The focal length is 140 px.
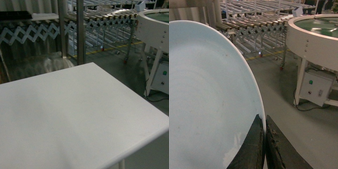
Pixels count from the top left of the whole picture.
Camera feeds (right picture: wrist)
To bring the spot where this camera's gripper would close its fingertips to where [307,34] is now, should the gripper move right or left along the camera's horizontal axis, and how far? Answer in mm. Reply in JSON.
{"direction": "right", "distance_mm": 460}

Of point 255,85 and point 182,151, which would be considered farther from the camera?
point 182,151

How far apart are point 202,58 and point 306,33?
1.305 m

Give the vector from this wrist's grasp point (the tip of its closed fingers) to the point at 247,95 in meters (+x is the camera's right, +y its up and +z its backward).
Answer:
(-0.010, 0.017, -0.002)

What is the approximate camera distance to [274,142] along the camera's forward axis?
2.84 inches

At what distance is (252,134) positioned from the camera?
7.6 centimetres

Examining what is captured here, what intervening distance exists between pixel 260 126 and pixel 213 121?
2.13 inches

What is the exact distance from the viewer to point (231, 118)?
10.6 cm

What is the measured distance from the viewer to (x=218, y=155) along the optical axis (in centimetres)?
11.5

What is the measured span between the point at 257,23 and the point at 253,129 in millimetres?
2057

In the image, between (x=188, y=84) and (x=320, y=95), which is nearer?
(x=188, y=84)

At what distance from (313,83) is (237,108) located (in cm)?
140.8

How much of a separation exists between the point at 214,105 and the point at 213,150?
0.038m

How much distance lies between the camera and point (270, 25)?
1.953 metres

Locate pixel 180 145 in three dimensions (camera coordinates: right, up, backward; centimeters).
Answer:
(-6.8, -5.6, -12.7)

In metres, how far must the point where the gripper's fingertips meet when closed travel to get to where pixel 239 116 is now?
0.016

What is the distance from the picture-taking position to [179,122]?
0.130m

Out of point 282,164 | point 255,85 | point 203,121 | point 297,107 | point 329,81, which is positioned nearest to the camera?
point 282,164

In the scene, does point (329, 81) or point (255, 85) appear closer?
point (255, 85)

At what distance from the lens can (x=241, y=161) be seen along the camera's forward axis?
0.198 feet

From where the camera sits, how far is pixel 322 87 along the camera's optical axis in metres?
1.342

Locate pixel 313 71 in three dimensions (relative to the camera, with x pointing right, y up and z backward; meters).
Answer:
(0.579, 0.128, -1.392)

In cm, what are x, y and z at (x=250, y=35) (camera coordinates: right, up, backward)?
(-3.7, 64.4, -185.1)

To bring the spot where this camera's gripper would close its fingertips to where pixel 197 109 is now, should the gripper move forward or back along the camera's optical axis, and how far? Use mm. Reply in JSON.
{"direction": "forward", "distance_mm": 25}

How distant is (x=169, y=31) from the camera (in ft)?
0.417

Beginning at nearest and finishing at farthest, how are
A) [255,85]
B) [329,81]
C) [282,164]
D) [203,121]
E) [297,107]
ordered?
[282,164] < [255,85] < [203,121] < [329,81] < [297,107]

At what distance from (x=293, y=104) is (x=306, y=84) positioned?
1.185 ft
